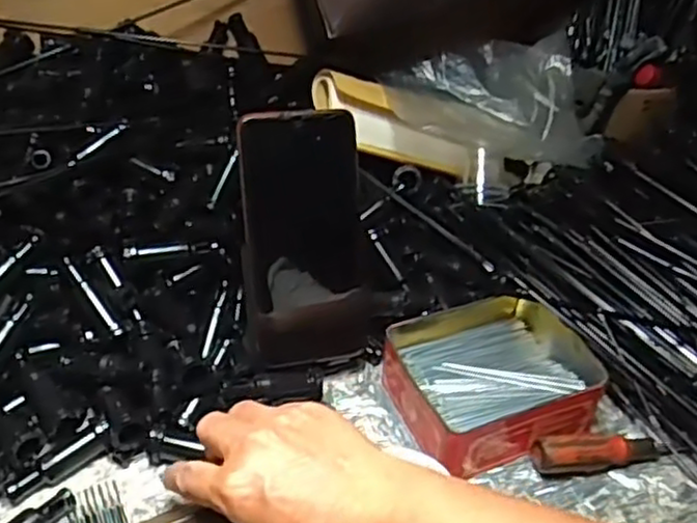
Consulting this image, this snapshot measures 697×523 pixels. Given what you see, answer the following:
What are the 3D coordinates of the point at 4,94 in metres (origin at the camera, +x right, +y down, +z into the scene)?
(-0.267, -0.129, 0.571)

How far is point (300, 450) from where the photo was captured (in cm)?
36.2

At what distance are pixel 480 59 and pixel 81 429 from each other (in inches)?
19.54

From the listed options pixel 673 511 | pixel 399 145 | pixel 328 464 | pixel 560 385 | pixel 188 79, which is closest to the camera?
pixel 328 464

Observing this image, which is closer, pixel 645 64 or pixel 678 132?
pixel 678 132

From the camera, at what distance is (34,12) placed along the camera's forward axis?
61.6cm

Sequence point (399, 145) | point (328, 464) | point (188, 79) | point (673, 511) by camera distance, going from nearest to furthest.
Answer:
1. point (328, 464)
2. point (673, 511)
3. point (188, 79)
4. point (399, 145)

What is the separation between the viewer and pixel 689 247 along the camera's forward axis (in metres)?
0.54

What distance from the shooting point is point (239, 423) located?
386mm

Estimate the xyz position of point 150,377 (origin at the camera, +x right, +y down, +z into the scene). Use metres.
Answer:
(-0.126, 0.074, 0.470)

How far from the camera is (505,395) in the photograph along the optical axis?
1.611 feet

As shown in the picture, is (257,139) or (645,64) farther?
(645,64)

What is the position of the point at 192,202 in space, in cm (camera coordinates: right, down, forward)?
(-11.5, -4.3, 54.2)

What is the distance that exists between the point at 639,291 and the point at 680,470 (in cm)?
12.8

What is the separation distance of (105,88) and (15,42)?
0.12 m

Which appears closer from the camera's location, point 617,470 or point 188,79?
point 617,470

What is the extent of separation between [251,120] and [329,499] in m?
0.24

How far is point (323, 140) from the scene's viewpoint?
0.48 m

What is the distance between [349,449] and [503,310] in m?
0.21

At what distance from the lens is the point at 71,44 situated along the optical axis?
60.4 cm

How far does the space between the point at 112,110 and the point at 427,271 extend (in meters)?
0.27

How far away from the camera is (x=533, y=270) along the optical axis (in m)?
0.55

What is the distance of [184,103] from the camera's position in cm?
58.1
